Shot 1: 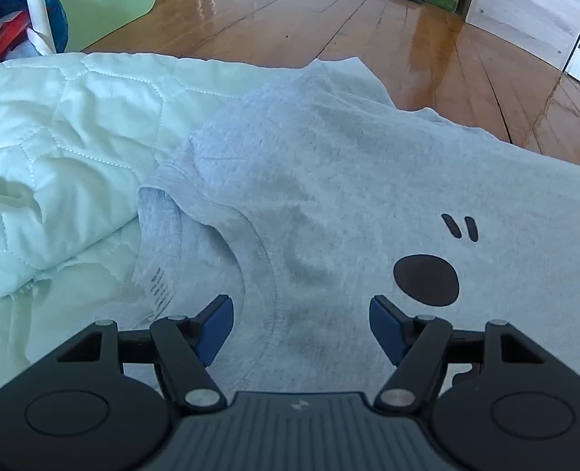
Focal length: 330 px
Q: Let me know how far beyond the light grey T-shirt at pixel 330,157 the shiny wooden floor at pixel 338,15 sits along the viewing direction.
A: Estimated 393 millimeters.
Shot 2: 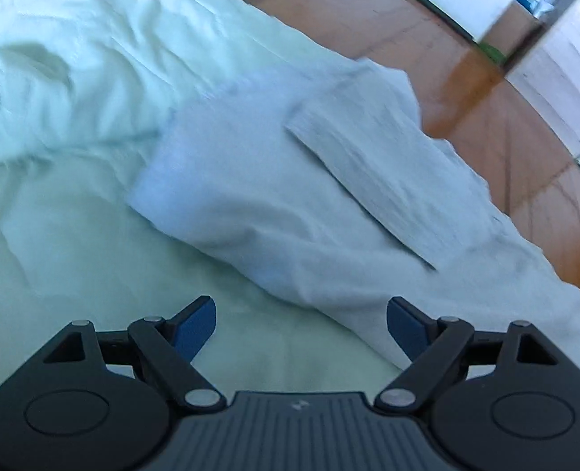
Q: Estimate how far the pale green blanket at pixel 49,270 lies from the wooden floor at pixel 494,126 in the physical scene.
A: approx 775 millimeters
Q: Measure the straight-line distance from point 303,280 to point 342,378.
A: My estimate is 62 millimeters.
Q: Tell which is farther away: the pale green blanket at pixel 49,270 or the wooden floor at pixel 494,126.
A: The wooden floor, it's more distant.
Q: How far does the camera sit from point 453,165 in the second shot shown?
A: Its depth is about 321 millimeters.
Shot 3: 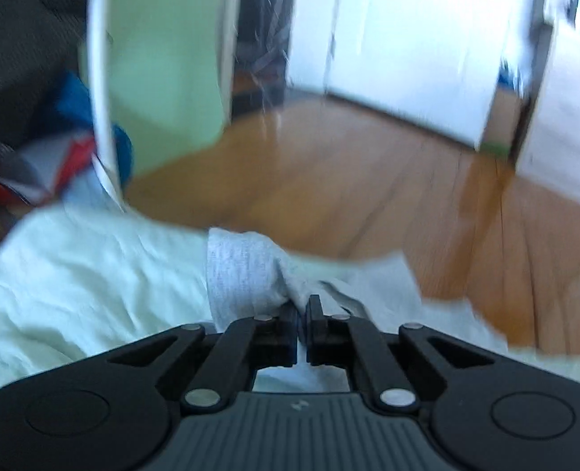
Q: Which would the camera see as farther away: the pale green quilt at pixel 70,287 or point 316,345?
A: The pale green quilt at pixel 70,287 is farther.
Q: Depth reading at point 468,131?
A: Around 1094 millimeters.
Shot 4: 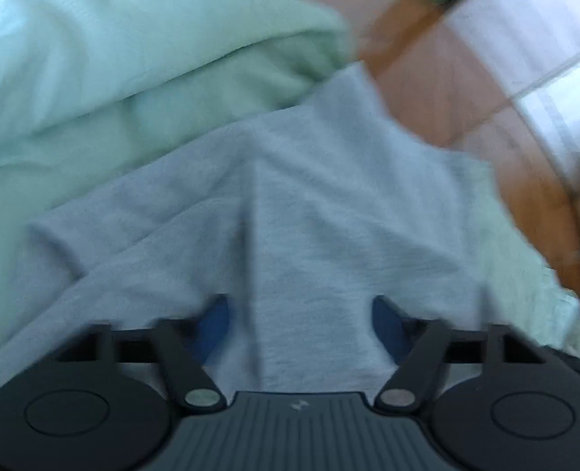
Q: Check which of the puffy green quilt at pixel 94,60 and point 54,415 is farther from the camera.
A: Probably the puffy green quilt at pixel 94,60.
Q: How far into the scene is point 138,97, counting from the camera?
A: Around 158 millimeters.
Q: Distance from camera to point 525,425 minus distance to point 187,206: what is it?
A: Depth difference is -106 millimeters.
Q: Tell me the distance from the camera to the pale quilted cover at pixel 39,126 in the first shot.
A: That's 173 millimeters.
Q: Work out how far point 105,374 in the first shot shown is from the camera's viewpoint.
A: 64 millimeters from the camera.
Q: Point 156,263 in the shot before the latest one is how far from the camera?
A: Point 156,263 in the shot before the latest one sits about 291 millimeters away.
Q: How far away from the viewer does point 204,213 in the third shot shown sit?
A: Looks like 562 millimeters.
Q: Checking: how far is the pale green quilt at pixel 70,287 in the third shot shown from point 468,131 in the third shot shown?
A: Looks like 1296 millimeters.
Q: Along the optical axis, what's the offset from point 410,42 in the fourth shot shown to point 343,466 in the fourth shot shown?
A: I'd say -468 millimeters.
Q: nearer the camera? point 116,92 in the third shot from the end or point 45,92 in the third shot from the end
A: Pretty sure it's point 45,92 in the third shot from the end.
